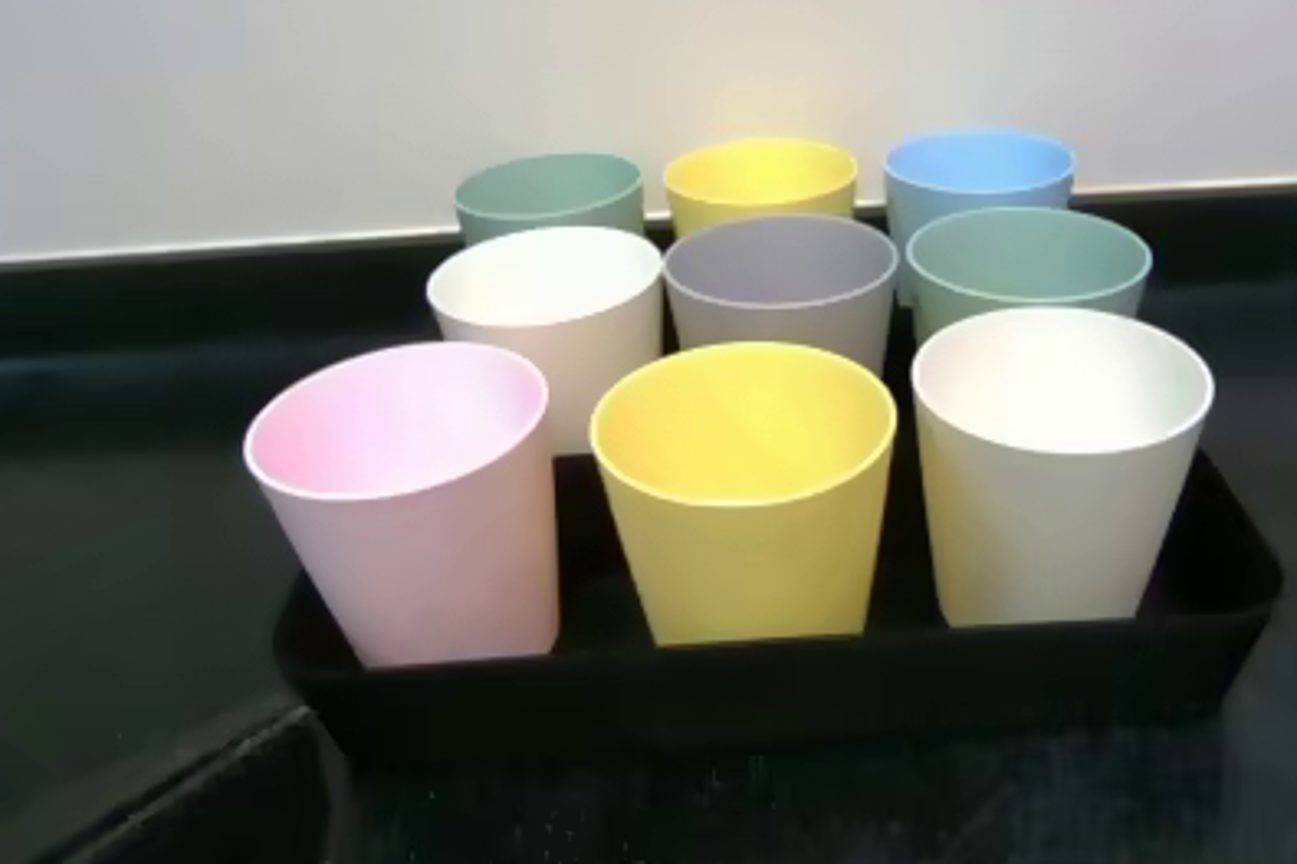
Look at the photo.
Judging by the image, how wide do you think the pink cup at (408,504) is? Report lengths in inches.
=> Roughly 2.7 in.
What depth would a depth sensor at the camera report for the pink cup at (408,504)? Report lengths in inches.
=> Roughly 9.8 in.
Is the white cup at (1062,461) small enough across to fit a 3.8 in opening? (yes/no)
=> Yes
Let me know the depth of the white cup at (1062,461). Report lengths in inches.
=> 9.7 in.
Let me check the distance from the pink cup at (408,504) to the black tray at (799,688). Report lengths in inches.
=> Looks like 4.2 in.
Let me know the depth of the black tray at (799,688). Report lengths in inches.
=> 10.7 in, roughly.
